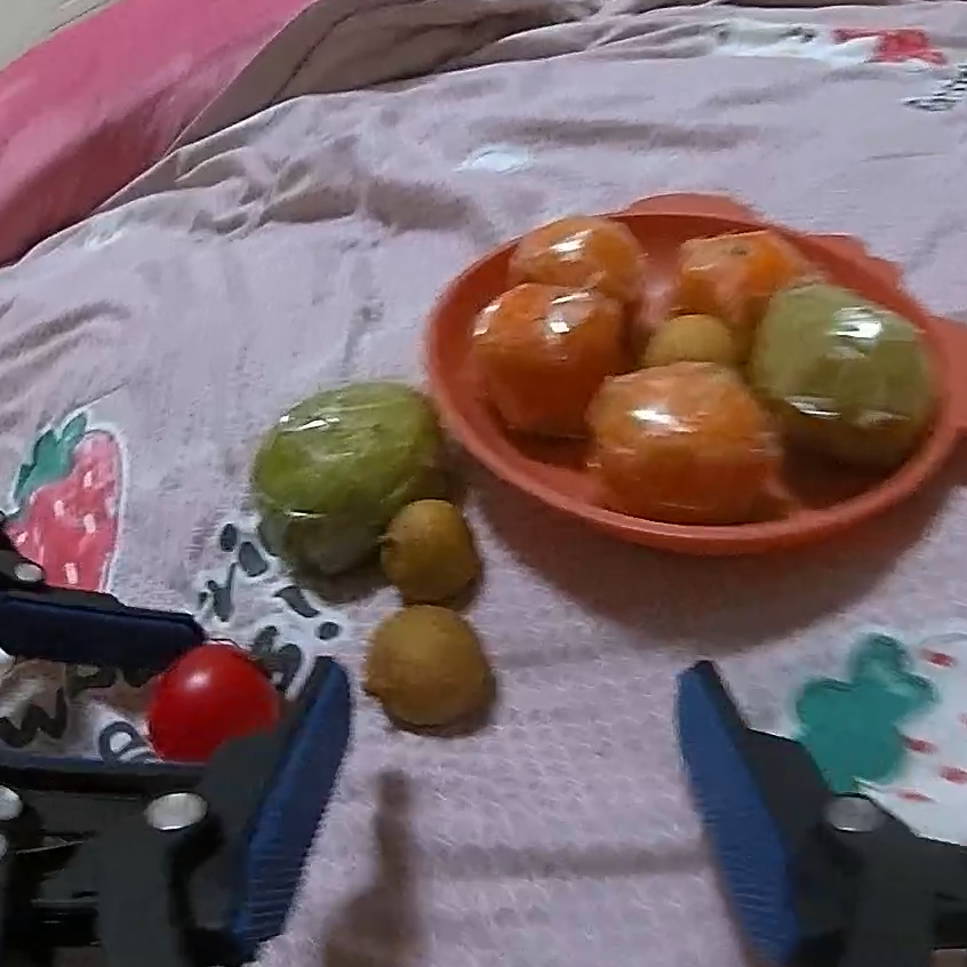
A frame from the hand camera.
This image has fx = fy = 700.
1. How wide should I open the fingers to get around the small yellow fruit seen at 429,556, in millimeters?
I'd estimate 22 millimeters.
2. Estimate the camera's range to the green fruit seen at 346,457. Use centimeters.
Its depth is about 16 centimeters.
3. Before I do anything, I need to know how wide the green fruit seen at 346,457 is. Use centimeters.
roughly 5 centimeters
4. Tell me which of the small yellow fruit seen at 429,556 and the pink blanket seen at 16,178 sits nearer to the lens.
The closer one is the small yellow fruit.
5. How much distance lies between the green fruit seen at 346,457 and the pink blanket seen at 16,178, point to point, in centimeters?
43 centimeters
